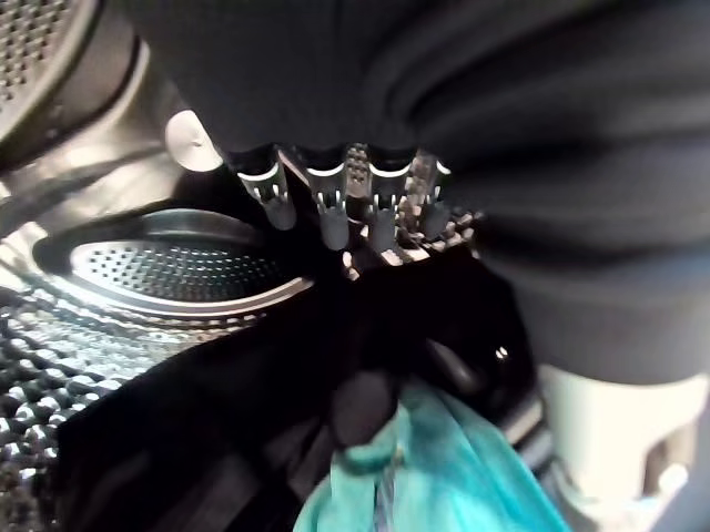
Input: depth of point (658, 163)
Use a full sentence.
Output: Point (658, 163) appears at a camera distance of 4.6 cm.
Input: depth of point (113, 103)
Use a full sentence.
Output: Point (113, 103) appears at a camera distance of 30.3 cm.
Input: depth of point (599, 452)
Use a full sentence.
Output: Point (599, 452) appears at a camera distance of 9.1 cm.
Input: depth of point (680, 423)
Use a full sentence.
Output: Point (680, 423) appears at a camera distance of 7.5 cm.
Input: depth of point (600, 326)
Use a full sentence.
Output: Point (600, 326) appears at a camera distance of 6.9 cm.
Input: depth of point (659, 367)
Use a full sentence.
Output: Point (659, 367) appears at a camera distance of 7.1 cm.
